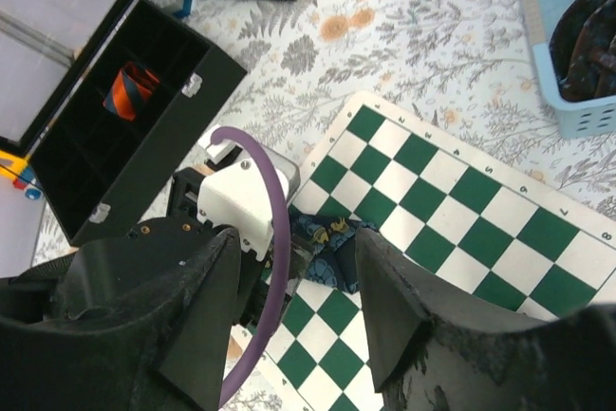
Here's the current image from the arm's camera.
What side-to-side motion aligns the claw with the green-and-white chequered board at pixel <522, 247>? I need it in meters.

0.204 m to the right

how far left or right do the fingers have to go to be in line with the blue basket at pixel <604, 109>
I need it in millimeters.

235 mm to the right

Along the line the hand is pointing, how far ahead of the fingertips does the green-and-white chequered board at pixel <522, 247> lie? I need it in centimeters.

11.5 cm

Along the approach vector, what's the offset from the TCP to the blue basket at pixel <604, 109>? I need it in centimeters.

16.5 cm

